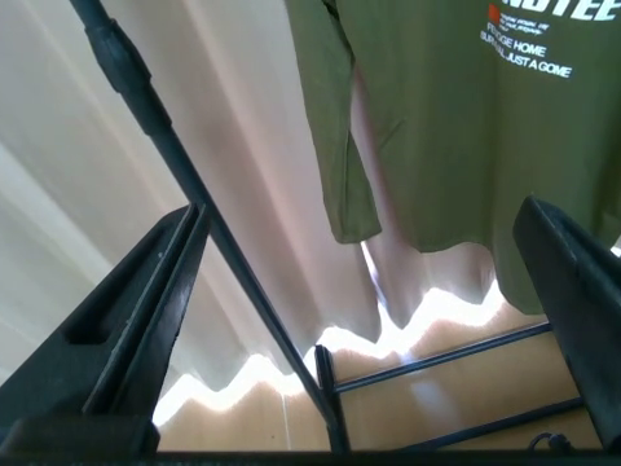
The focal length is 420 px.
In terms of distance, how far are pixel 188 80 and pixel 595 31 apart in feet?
1.514

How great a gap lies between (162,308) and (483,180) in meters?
0.455

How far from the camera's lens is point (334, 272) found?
85.7 cm

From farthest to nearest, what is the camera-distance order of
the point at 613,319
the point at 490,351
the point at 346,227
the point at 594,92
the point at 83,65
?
the point at 490,351 → the point at 346,227 → the point at 83,65 → the point at 594,92 → the point at 613,319

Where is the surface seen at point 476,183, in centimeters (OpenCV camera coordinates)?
(19.9, -6.0, 50.5)

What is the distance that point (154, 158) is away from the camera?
2.023 feet

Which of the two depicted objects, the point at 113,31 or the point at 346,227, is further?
the point at 346,227

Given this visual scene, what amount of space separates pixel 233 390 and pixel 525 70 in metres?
0.935

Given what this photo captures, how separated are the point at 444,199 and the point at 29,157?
53.3 centimetres

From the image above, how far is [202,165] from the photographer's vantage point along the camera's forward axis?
64.8 cm

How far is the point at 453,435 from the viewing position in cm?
82.5

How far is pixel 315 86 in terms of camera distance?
510 mm

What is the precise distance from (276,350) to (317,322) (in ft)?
0.372

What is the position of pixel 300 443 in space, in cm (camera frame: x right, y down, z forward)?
(-2.1, 45.0, 91.5)

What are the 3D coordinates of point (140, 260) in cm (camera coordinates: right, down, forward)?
(-5.1, 0.8, 13.0)

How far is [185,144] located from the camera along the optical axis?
2.022ft

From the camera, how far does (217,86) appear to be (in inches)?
23.54

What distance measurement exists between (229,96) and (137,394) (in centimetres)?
55.9

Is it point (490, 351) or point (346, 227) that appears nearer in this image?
point (346, 227)

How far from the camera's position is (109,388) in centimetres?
9.8

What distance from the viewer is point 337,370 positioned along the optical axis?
988 mm

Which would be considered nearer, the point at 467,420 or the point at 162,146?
the point at 162,146

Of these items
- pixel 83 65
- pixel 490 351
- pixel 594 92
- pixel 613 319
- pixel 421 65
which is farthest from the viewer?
pixel 490 351
